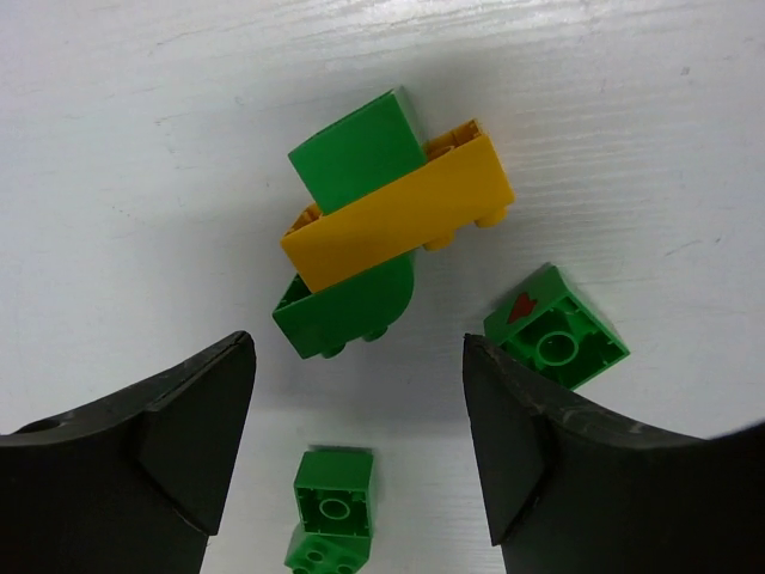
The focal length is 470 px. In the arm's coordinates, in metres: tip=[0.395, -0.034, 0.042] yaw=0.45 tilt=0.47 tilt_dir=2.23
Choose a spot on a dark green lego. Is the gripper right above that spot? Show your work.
Dark green lego: at (545, 325)
Going straight down, the gripper lands at: (356, 344)
Error right in the picture ≈ 0.060 m
Error up in the picture ≈ 0.004 m
Picture right, in the arm's axes = (cos(yaw), sin(yaw)) = (cos(0.45), sin(0.45)) = (0.900, 0.435)
Picture up, in the arm's axes = (-sin(yaw), cos(yaw)) = (-0.435, 0.900)
Move = error right × picture right + error up × picture up = 0.060 × (0.900, 0.435) + 0.004 × (-0.435, 0.900) = (0.052, 0.030) m
Target = tip + move = (0.395, -0.034) + (0.052, 0.030) = (0.447, -0.004) m
Length of the move = √(0.052² + 0.030²) = 0.060 m
Lined up (within 0.02 m)? 0.060 ≥ 0.02, so no
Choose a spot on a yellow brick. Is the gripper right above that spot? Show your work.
Yellow brick: at (460, 188)
Going straight down, the gripper lands at: (356, 344)
Error right in the picture ≈ 0.029 m
Error up in the picture ≈ 0.051 m
Picture right, in the arm's axes = (cos(yaw), sin(yaw)) = (cos(0.45), sin(0.45)) = (0.900, 0.435)
Picture up, in the arm's axes = (-sin(yaw), cos(yaw)) = (-0.435, 0.900)
Move = error right × picture right + error up × picture up = 0.029 × (0.900, 0.435) + 0.051 × (-0.435, 0.900) = (0.004, 0.059) m
Target = tip + move = (0.395, -0.034) + (0.004, 0.059) = (0.399, 0.025) m
Length of the move = √(0.004² + 0.059²) = 0.059 m
Lined up (within 0.02 m)? 0.059 ≥ 0.02, so no
